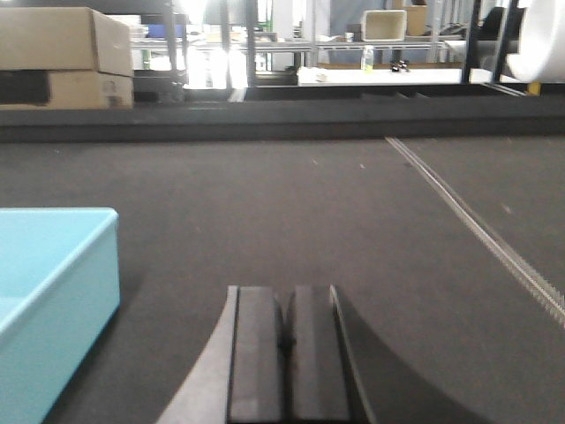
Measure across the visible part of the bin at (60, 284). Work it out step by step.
Physical span ~ 16.8 cm
Endpoints: (60, 208), (60, 395)
Span in pixels = 395 - 208 = 187 px
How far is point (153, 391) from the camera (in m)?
0.345
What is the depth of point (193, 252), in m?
0.543
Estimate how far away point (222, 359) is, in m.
0.087
